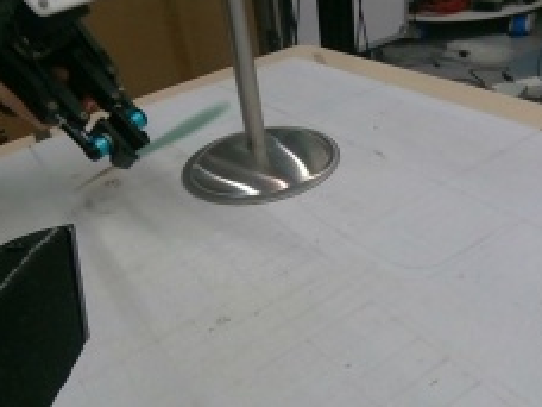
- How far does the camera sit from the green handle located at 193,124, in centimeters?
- 59.7cm
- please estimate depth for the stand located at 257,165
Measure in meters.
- 0.472m
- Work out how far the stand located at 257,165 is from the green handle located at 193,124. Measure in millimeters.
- 156mm
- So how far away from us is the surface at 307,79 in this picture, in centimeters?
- 67.0cm
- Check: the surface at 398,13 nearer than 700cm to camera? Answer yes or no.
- yes
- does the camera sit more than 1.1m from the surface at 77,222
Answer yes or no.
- no
